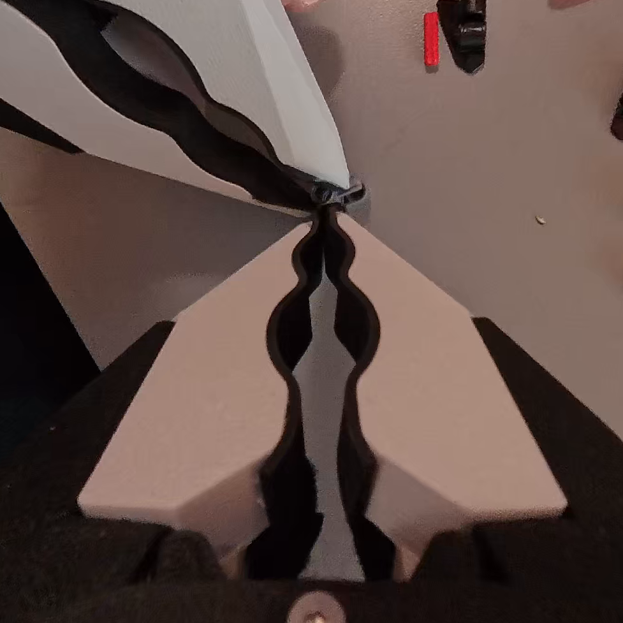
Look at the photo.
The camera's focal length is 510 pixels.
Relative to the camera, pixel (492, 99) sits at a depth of 0.154 m.
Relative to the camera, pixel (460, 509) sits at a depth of 0.066 m.
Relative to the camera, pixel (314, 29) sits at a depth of 0.163 m.
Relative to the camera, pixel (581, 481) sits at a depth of 0.069 m.
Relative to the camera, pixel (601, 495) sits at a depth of 0.067 m.
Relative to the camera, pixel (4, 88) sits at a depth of 0.117 m.
